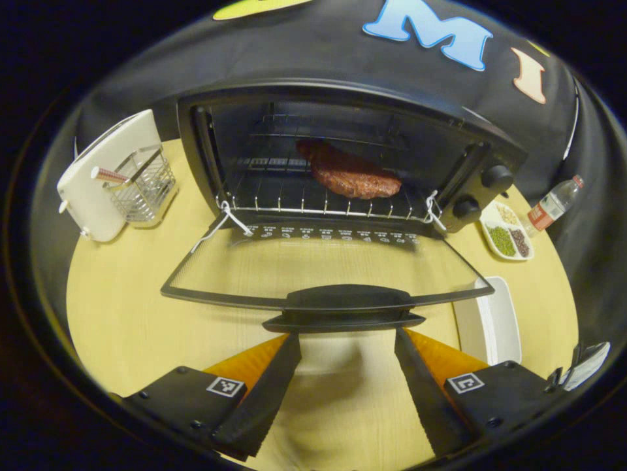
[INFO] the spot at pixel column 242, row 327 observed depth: 18.3 cm
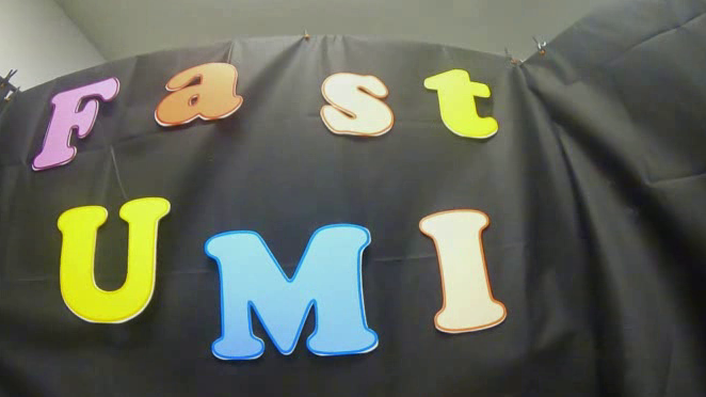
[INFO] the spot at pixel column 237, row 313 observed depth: 60.7 cm
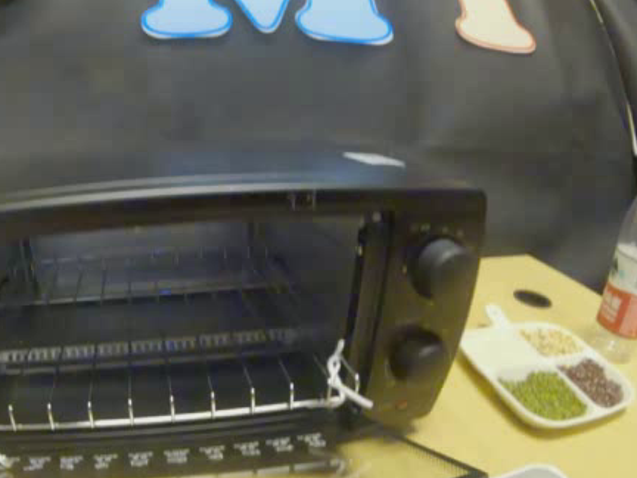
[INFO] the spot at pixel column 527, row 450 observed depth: 30.2 cm
